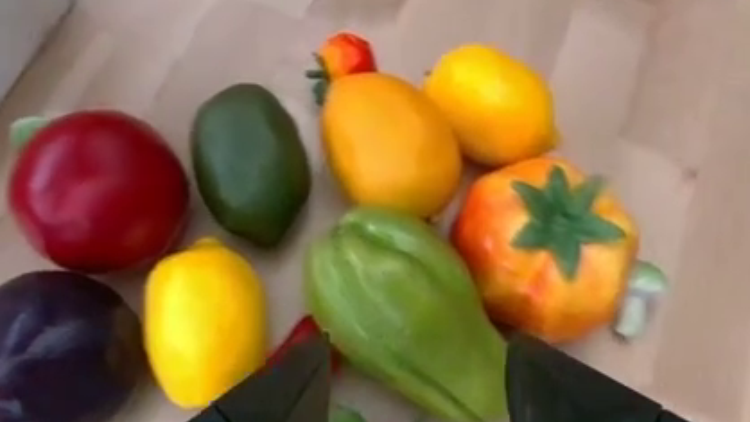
(1) In pixel coordinates, is x of the orange fruit at column 388, row 140 minus x of the red apple positive or negative?
Solution: positive
(2) If someone behind the camera can't find the orange fruit at column 388, row 140, should I say check to the right or left of the red apple?
Solution: right
(3) Which horizontal direction in the camera image points from the dark purple round fruit at column 43, row 358 toward the orange pepper at column 546, row 248: right or left?
Solution: right
(4) Which way in the image would the orange pepper at column 546, row 248 need to slide to cover the dark purple round fruit at column 43, row 358, right or left?
Solution: left
